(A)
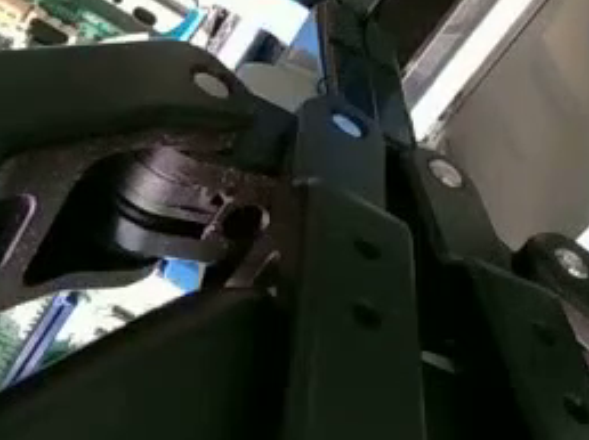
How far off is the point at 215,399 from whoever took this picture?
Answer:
0.080 m
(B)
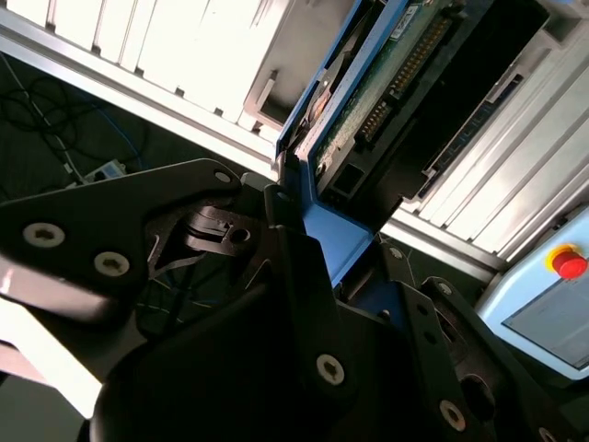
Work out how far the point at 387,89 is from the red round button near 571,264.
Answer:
0.384 m
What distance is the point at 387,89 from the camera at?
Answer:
0.115 m
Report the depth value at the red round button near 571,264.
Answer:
0.380 m
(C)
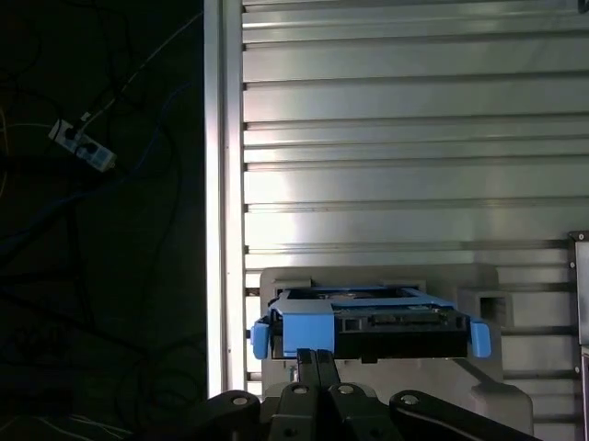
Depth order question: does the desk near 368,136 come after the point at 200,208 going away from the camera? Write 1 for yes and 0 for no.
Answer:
0
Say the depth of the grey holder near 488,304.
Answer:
0.312 m
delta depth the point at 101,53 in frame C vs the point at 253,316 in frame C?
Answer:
0.892 m
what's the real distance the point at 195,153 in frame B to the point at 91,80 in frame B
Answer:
0.936 m
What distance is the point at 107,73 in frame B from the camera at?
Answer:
0.336 m
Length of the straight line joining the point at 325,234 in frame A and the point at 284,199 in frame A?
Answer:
0.013 m
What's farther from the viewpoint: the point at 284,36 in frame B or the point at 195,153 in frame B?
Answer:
the point at 195,153 in frame B
